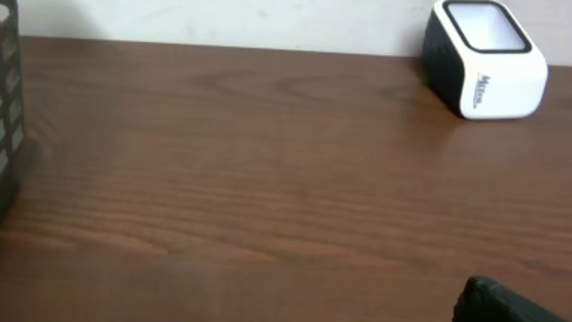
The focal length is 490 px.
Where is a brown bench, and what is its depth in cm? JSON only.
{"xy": [259, 205], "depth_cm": 36.3}
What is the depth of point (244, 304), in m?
0.29
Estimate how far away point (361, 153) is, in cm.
42.4
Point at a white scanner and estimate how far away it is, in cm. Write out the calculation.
Position in the image: (485, 59)
Endpoints: (420, 58), (544, 58)
Size in pixels = 544 - 420 = 124 px
Actual size: about 12.1 cm
Distance from the camera = focal length * actual size / size in pixels = 490 * 12.1 / 124 = 47.8 cm
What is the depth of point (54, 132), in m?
0.43
